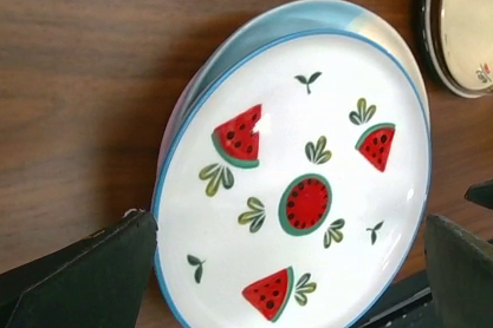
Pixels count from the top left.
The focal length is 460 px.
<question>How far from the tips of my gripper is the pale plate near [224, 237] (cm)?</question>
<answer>Around 12.1 cm</answer>
